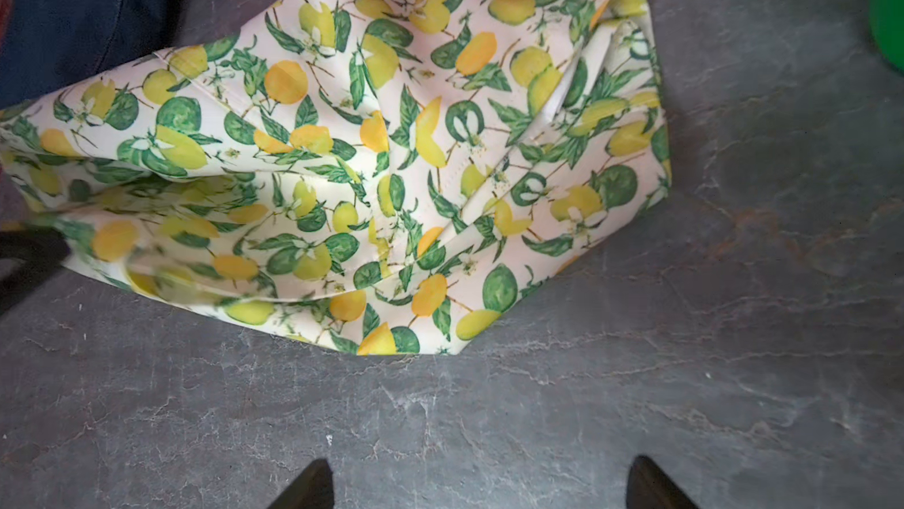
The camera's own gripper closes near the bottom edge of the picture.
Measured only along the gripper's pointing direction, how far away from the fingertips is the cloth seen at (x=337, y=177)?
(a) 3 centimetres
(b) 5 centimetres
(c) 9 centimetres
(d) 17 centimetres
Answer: (d) 17 centimetres
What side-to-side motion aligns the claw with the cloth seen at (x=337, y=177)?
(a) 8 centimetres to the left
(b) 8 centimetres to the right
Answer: (a) 8 centimetres to the left
